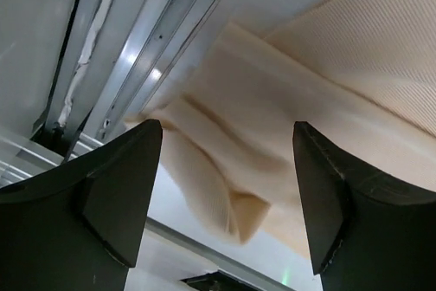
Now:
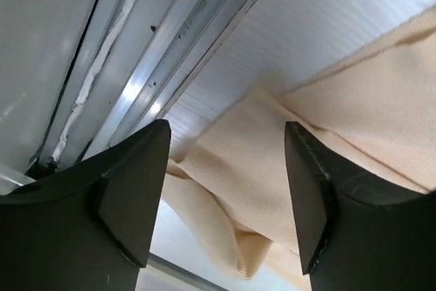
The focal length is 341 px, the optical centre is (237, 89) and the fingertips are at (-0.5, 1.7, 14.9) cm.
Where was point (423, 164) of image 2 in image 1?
out of view
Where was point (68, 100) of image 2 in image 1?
[70, 59]
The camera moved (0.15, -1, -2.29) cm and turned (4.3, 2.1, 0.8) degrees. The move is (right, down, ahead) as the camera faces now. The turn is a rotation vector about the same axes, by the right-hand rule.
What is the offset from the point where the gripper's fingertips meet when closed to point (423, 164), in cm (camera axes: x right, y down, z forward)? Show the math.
In image 1: out of view, so can't triangulate
Depth by eye ≈ 15.9 cm
Right of the camera = (x - centre x) * depth / focal length = (423 - 237) * 15.9 / 341 = 8.7 cm
Down from the camera = (y - centre y) * depth / focal length = (164 - 89) * 15.9 / 341 = 3.5 cm
From the fingertips = (right, down, depth) - fingertips = (8.7, 3.5, 15.9) - (-0.5, 1.7, 14.9) = (9.2, 1.8, 1.0) cm
If I closed now, would that point be between the fingertips? no
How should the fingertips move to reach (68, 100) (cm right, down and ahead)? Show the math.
In image 1: (70, 59)
Lens distortion: small
Without the rotation = (70, 59) rotated by (-4.3, -2.1, -0.8) degrees = (55, 87)
Shift in x = 55 - 68 = -13 px
Pixels from centre = 55 - 237 = -182 px
Depth = (focal length * move right - pixels from centre * move ahead) / shift = (341 * 0.15 - (-182) * (-2.29)) / (-13) = (51.15 - 416.78) / (-13) = -365.63 / (-13) = 28.1 cm
Right of the camera ≈ -14.1 cm
Down from the camera ≈ 0.8 cm
From the fingertips = (right, down, depth) - fingertips = (-14.1, 0.8, 28.1) - (-0.5, 1.7, 14.9) = (-13.6, -0.9, 13.2) cm
If I closed now, would that point be between the fingertips? no
